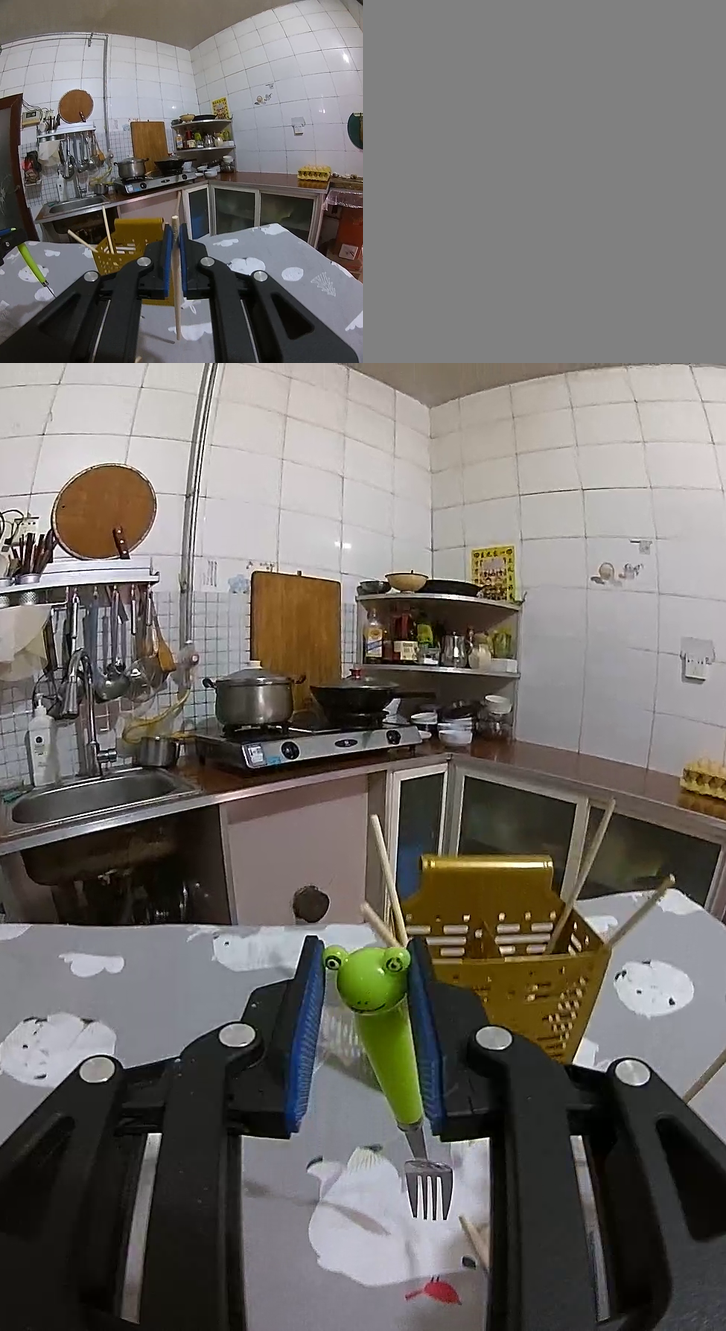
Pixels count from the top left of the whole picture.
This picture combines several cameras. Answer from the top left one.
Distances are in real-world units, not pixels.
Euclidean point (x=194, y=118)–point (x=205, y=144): 33 cm.
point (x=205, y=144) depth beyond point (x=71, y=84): 69 cm.
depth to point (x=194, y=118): 192 cm.
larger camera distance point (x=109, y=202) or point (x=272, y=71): Point (x=272, y=71).
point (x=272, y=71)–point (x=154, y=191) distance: 172 cm.
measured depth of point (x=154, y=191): 135 cm.
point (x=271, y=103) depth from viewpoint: 150 cm.
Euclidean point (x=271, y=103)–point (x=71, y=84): 207 cm.
